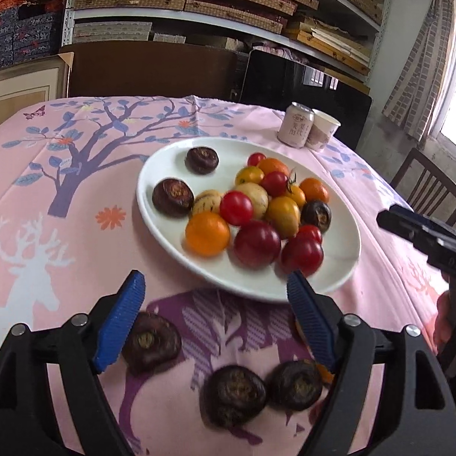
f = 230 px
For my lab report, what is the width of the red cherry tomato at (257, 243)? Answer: 3.9 cm
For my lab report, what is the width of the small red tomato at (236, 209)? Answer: 3.0 cm
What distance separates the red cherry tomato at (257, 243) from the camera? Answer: 18.6 cm
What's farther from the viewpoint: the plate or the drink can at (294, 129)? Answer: the drink can
